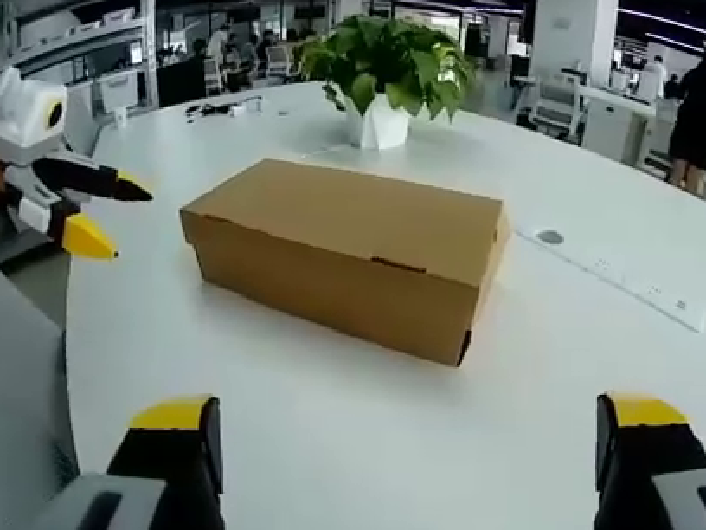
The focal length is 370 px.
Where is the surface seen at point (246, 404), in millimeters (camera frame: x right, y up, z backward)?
(-86, -109, -265)

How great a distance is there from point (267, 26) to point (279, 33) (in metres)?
0.28

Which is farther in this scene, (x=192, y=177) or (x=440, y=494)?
(x=192, y=177)

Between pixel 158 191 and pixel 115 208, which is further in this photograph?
pixel 158 191

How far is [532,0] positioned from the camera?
4.20 m

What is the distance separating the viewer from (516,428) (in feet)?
0.77

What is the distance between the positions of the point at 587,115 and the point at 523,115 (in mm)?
829

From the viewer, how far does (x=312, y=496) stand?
204 mm

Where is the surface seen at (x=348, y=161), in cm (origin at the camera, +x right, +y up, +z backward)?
(-1.1, 20.3, -70.2)

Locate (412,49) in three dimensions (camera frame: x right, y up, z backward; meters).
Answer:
(0.103, 0.415, -0.608)

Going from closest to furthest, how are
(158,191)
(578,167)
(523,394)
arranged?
(523,394) → (158,191) → (578,167)

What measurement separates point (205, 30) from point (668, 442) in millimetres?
7270

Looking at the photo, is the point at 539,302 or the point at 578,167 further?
the point at 578,167

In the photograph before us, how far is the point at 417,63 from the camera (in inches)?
22.78

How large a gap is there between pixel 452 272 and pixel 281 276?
0.15 metres

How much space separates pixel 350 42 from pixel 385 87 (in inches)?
4.54

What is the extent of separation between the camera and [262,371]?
0.960ft

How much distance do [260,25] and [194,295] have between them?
22.879 feet

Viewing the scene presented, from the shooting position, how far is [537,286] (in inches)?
14.62

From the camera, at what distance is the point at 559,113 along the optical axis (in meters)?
2.61

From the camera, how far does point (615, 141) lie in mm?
2264

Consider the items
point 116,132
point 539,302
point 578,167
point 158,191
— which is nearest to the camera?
point 539,302

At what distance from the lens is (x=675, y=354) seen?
0.26m
